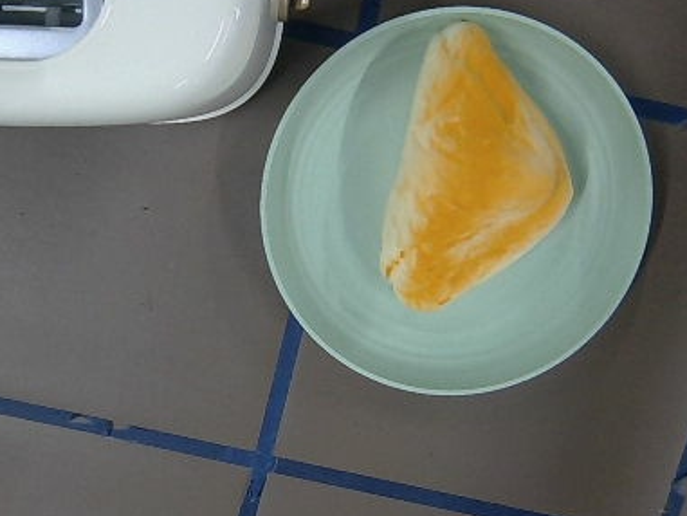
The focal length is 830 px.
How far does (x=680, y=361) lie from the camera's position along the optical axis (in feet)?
1.56

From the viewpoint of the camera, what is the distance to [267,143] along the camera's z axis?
44.2cm

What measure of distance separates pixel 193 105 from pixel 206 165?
15.0cm

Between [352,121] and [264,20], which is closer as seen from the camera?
[264,20]

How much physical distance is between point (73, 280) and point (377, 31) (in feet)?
0.69

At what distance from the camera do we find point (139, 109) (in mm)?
288

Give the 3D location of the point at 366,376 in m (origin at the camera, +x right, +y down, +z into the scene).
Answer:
(0.012, 0.062, 0.442)

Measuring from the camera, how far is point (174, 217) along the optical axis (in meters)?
0.45

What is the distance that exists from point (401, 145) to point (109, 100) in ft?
0.63

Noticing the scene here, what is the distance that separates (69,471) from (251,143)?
0.22 metres

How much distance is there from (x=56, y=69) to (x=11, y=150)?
177 millimetres

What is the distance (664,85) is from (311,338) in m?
0.23

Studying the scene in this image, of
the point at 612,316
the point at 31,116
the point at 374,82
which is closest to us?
the point at 31,116

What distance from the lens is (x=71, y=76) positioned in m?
0.28

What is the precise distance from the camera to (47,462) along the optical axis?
47.3cm

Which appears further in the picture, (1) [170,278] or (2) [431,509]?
(2) [431,509]

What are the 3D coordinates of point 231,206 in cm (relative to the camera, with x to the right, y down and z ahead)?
(-6.1, -2.8, 44.8)

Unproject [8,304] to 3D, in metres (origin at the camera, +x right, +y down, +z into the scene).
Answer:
(-0.186, 0.026, 0.453)

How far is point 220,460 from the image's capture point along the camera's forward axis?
477mm

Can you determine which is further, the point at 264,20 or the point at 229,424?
the point at 229,424

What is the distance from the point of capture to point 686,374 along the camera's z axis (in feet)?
1.56

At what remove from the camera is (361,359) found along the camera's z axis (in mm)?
448

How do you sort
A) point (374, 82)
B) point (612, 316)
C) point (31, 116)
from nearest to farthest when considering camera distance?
point (31, 116), point (374, 82), point (612, 316)
